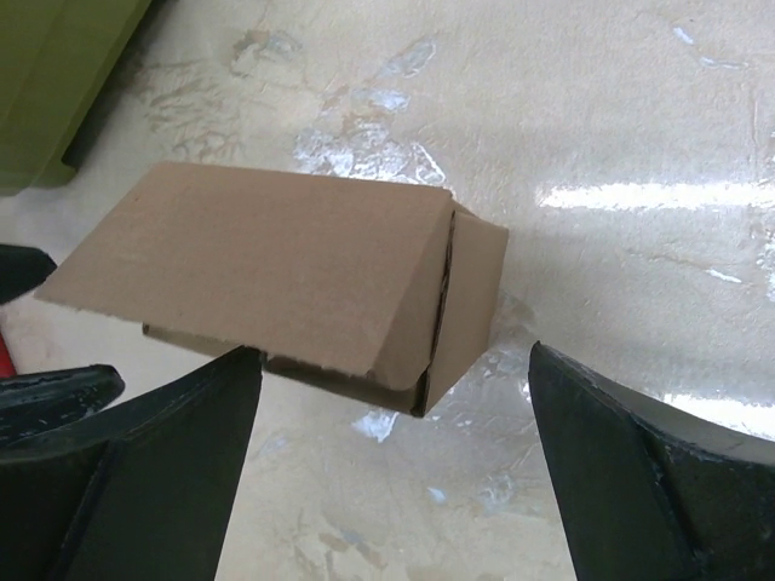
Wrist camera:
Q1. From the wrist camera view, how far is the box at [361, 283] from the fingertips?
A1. 4.4 centimeters.

